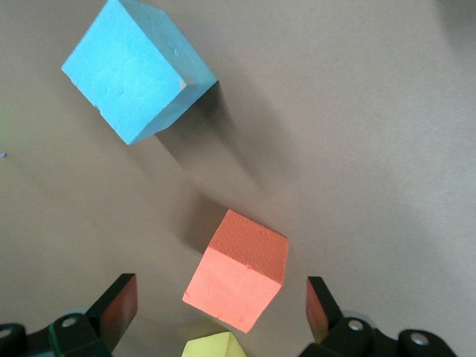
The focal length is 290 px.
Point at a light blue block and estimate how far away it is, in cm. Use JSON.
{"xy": [137, 71], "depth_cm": 16.6}
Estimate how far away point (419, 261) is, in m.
0.233
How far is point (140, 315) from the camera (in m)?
0.338
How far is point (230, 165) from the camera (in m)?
0.239
